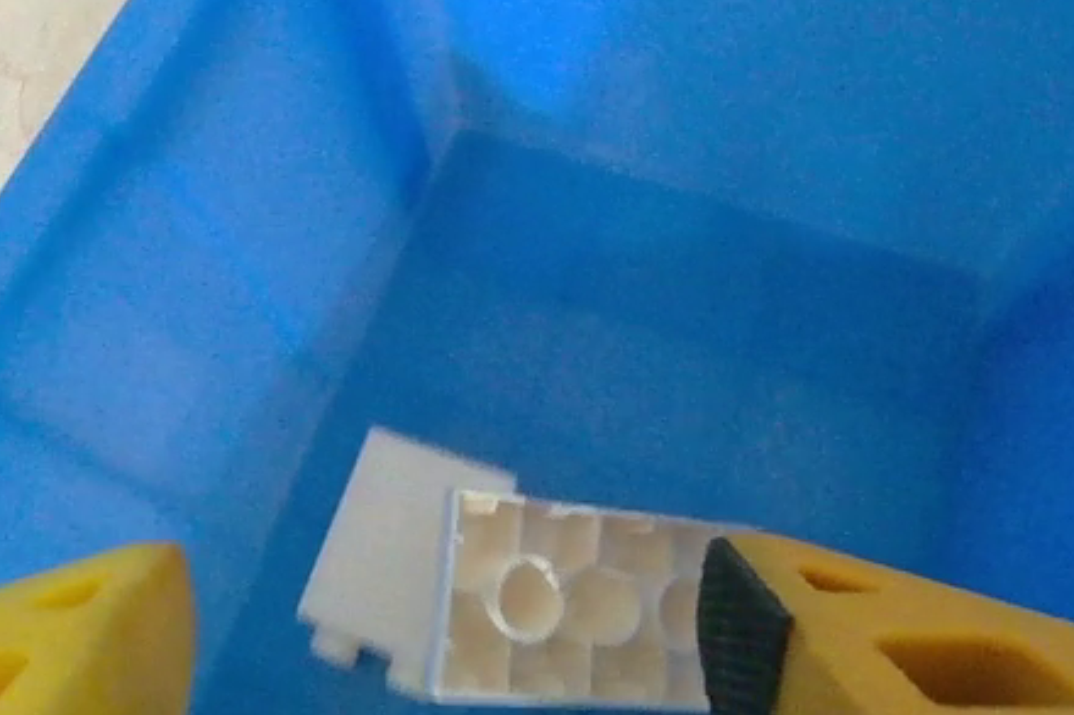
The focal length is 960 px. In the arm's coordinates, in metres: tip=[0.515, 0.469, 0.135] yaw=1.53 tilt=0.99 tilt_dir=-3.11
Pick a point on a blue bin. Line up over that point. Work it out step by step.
Blue bin: at (657, 118)
Spot straight below the gripper: (503, 679)
Error right in the picture ≈ 0.040 m
Error up in the picture ≈ 0.110 m
Picture right, in the arm's axes = (cos(yaw), sin(yaw)) = (cos(1.53), sin(1.53)) = (0.041, 0.999)
Picture up, in the arm's axes = (-sin(yaw), cos(yaw)) = (-0.999, 0.041)
Move = error right · picture right + error up · picture up = 0.040 · (0.041, 0.999) + 0.110 · (-0.999, 0.041) = (-0.108, 0.044) m
New position = tip + move = (0.515, 0.469) + (-0.108, 0.044) = (0.407, 0.513) m
Distance to move = √((-0.108)² + 0.044²) = 0.117 m
Lined up to begin with (within 0.02 m)? 0.117 ≥ 0.02, so no
